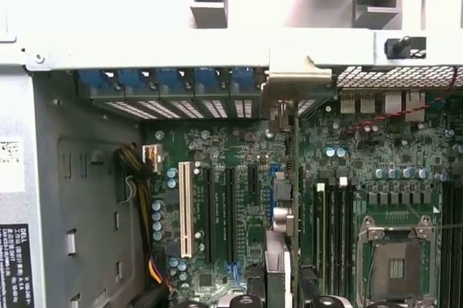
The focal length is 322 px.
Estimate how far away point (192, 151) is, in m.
0.293
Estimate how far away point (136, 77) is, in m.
0.172
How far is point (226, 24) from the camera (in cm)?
29.3
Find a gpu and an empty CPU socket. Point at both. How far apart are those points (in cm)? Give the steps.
Gpu: at (280, 262), depth ~ 14.0 cm
Empty CPU socket: at (398, 265), depth ~ 30.4 cm
Difference in the image plane ~ 13.2 cm
Depth difference = 30.4 - 14.0 = 16.4 cm
Straight-line distance = sqrt(difference in the image plane**2 + depth difference**2) = sqrt(13.2**2 + 16.4**2) = 21.1 cm
